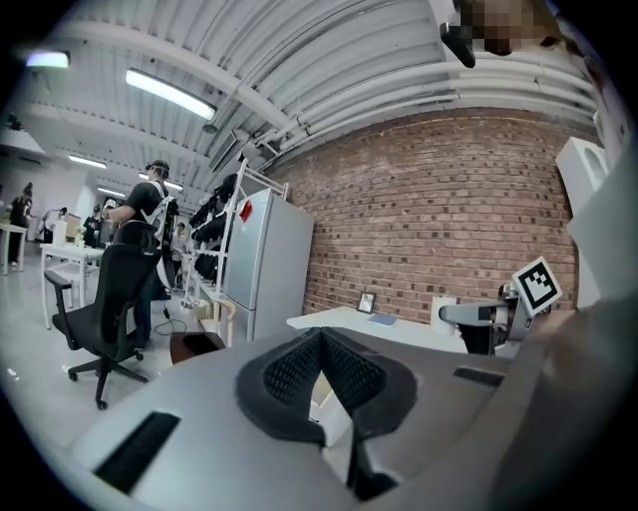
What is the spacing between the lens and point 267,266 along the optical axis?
1.015 metres

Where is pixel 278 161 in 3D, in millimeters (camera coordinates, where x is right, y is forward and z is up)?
(-644, 2120, 1497)

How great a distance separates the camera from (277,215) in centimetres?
105.8

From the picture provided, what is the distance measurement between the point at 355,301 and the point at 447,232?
2.686ft

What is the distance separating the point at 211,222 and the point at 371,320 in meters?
1.546

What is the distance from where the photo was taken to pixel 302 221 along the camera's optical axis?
127.5cm

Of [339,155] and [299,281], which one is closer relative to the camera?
[299,281]

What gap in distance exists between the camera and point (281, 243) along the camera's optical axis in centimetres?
110.8

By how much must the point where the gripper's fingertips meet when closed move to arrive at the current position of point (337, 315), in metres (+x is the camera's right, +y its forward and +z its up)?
(0.105, 0.797, -0.324)

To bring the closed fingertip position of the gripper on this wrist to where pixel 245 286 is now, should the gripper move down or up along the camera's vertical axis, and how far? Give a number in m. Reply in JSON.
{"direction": "down", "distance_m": 0.160}

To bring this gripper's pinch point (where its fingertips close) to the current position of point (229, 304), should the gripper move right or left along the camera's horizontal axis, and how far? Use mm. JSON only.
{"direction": "left", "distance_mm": 618}

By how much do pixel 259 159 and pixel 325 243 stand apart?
1.843 metres

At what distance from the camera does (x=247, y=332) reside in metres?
0.892

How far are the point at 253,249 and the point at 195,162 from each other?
9.645 feet

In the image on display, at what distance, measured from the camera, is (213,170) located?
7.686 ft

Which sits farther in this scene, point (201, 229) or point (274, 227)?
point (201, 229)

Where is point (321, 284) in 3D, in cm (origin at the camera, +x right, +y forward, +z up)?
(1.9, 133.3, -26.1)

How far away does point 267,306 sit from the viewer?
1.025 m

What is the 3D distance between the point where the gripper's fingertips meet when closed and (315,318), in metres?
0.757

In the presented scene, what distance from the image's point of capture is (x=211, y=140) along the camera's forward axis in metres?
1.909

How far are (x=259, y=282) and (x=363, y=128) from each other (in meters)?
1.805

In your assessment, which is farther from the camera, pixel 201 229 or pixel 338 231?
pixel 201 229

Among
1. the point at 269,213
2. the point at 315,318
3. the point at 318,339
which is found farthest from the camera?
the point at 269,213

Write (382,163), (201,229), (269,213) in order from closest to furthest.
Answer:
(269,213), (382,163), (201,229)

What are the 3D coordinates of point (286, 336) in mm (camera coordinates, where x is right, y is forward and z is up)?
(-21, 91, -53)

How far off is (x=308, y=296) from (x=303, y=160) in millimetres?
1687

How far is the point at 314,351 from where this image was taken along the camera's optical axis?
0.309ft
